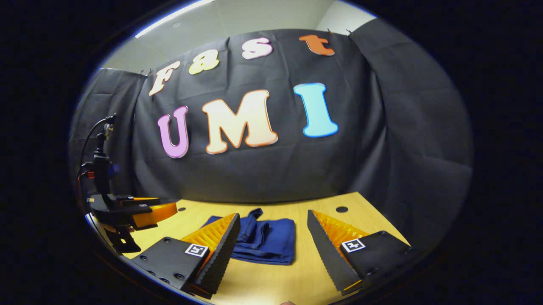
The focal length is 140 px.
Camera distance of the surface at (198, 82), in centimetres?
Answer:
It's roughly 62.3cm from the lens.
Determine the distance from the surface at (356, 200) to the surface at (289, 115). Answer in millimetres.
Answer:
Best guess: 554mm.
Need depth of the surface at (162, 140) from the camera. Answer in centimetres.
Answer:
The depth is 66.6cm.
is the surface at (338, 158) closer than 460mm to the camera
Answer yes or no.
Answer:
no
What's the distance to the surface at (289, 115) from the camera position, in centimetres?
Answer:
Estimated at 59.4cm.
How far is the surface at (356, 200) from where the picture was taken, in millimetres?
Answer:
That's 524mm.
